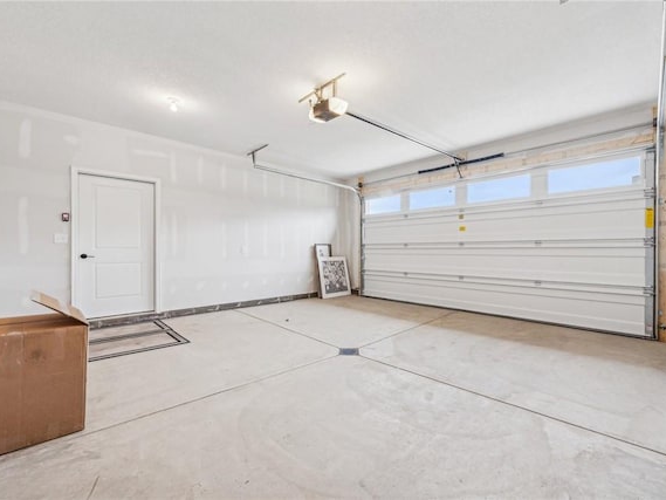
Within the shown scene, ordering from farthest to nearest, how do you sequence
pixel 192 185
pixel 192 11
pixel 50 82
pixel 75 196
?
pixel 192 185
pixel 75 196
pixel 50 82
pixel 192 11

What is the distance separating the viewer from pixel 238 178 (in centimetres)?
542

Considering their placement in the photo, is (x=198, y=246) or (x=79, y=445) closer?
(x=79, y=445)

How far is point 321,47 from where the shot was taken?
250 centimetres

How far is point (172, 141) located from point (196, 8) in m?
3.00

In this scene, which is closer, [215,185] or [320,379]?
[320,379]

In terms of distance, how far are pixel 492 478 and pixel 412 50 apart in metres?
3.01

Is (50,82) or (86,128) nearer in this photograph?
(50,82)

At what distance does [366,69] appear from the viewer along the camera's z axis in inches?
110

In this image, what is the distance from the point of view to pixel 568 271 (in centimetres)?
396

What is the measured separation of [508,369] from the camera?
2.59m

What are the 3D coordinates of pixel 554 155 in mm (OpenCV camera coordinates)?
(3115, -1331, 4078)

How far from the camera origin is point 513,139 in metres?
4.47

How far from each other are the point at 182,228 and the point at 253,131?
1913mm

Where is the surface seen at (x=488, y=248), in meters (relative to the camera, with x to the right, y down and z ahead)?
(2.54, -0.02, 4.75)

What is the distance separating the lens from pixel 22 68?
2.90 meters

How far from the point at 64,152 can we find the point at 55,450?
3795 millimetres

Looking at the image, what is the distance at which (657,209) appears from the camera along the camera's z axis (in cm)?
335

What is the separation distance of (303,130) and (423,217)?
2.77 meters

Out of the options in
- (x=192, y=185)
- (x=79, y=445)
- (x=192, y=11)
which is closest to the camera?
(x=79, y=445)

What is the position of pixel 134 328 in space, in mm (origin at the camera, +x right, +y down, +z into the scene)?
(-2631, 1042, 4085)

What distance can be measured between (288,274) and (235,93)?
12.0 ft

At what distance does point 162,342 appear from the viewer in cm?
346
